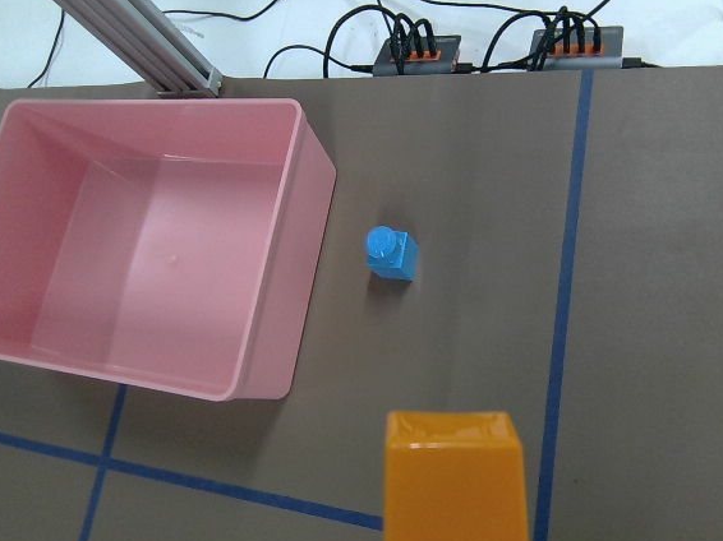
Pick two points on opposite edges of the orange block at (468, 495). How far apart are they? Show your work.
Physical span: about 3.2 cm
Opposite edges: (385, 495), (524, 495)
Span in pixels = 524 - 385 = 139 px
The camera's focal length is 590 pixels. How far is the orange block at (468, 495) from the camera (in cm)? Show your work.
Distance = focal length * physical span / span in pixels = 590 * 3.2 / 139 = 13.6 cm
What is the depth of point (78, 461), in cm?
55.0
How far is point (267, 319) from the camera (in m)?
0.451
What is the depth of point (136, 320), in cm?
57.4
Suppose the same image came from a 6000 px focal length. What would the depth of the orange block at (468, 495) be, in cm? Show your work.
Distance = focal length * physical span / span in pixels = 6000 * 3.2 / 139 = 138.1 cm
